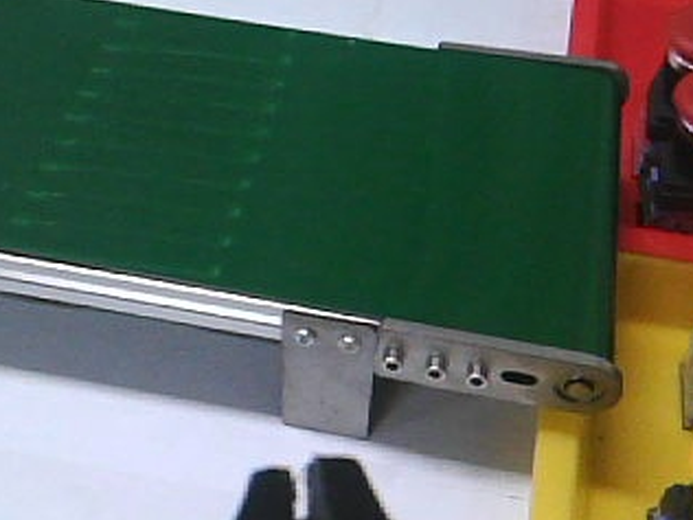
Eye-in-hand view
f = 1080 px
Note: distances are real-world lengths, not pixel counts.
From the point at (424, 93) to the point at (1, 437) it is 8.4 in.
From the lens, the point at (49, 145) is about 16.2 in away.
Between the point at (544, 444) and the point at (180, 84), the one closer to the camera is the point at (544, 444).
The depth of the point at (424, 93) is 17.2 in.
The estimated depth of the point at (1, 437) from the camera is 16.0 in.
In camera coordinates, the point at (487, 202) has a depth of 15.7 in.
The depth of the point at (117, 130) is 16.4 in.
